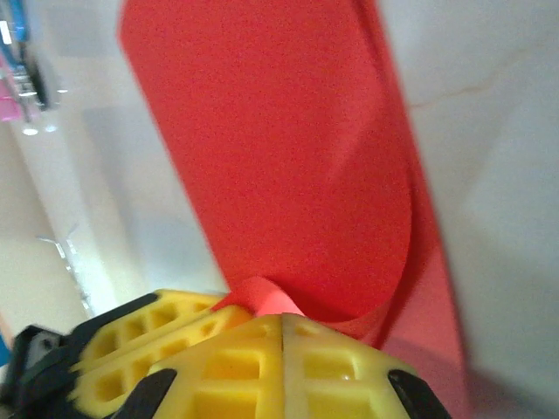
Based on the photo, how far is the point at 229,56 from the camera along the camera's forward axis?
0.331 ft

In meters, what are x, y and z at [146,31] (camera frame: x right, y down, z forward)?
(-0.051, -0.069, 0.132)

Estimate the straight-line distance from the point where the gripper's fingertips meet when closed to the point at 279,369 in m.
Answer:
0.03

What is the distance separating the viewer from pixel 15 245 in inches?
23.91

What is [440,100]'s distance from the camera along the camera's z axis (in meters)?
0.06

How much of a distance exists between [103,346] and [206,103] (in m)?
0.10

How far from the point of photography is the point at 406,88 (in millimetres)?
66

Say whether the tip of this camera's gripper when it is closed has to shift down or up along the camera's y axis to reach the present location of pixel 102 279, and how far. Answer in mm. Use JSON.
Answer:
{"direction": "down", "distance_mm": 47}

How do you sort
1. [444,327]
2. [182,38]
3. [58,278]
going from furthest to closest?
[58,278], [182,38], [444,327]

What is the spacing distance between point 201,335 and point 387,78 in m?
0.11

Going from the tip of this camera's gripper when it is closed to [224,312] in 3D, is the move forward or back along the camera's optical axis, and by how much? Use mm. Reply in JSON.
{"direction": "forward", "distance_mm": 38}

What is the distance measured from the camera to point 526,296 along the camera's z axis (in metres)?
0.06

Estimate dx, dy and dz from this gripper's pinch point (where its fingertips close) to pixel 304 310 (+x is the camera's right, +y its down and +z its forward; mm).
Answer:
(7, 0, 19)

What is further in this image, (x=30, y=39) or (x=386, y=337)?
(x=30, y=39)

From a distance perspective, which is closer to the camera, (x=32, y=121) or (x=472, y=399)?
(x=472, y=399)

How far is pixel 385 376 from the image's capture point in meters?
0.06

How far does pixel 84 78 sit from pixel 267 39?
172mm

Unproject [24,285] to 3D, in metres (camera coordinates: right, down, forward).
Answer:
(-0.457, 0.138, 0.612)

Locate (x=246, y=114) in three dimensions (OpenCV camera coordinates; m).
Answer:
(-0.009, -0.029, 0.104)

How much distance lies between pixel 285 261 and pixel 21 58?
1.091ft

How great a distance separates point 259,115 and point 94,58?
14.0 cm

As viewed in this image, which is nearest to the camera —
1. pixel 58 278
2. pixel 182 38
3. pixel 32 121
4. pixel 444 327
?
pixel 444 327

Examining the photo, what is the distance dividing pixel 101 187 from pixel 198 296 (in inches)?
6.47

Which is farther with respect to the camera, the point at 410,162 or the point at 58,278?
the point at 58,278

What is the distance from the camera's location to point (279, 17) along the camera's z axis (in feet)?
0.27

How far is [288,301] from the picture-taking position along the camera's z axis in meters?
0.12

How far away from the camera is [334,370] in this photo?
7.3cm
